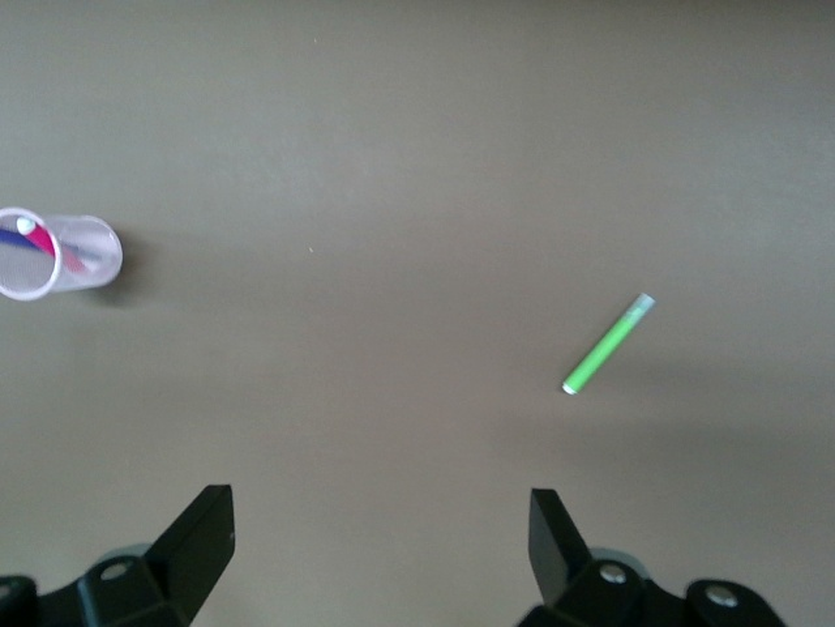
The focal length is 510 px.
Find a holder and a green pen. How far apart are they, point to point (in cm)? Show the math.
Holder: at (54, 255), depth: about 52.2 cm
Green pen: at (608, 345), depth: about 53.4 cm
Difference across the image: about 58.9 cm
Depth difference = 53.4 - 52.2 = 1.2 cm
Straight-line distance = sqrt(difference across the image^2 + depth difference^2) = sqrt(58.9^2 + 1.2^2) = 58.9 cm
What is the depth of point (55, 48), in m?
0.569
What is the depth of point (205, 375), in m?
0.608
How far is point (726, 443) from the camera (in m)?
0.545
